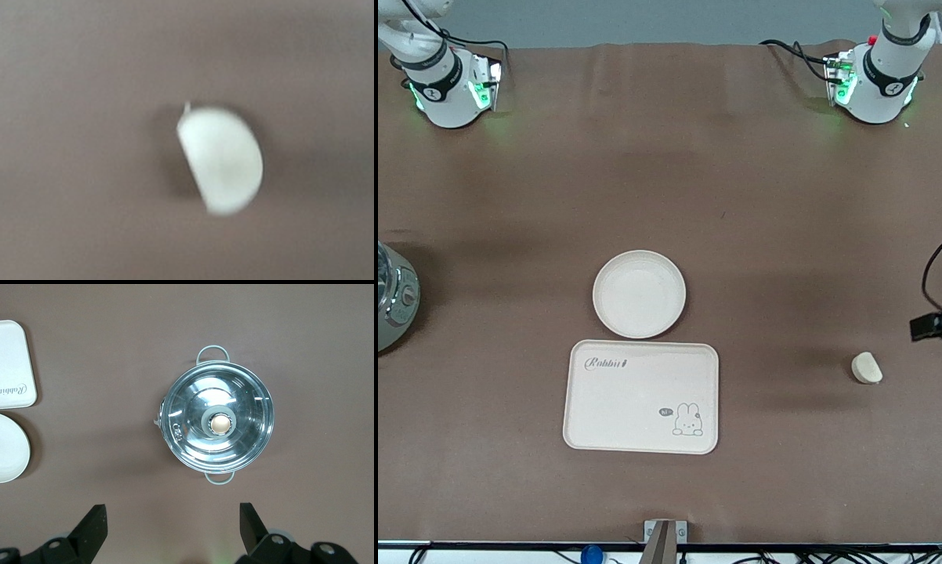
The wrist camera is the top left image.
Question: Report the longest visible dimension of the bun @ [220, 158].
Options: 6.8 centimetres | 30.9 centimetres | 18.7 centimetres | 11.3 centimetres
Answer: 6.8 centimetres

Question: What's the minimum gripper opening that fits around the bun @ [220, 158]?
Options: 2.6 centimetres | 1.4 centimetres | 4.5 centimetres | 8.0 centimetres
Answer: 4.5 centimetres

Question: If I'm looking through this camera, how far away is the bun @ [220, 158]?
Options: 20.3 centimetres | 34.0 centimetres
Answer: 34.0 centimetres

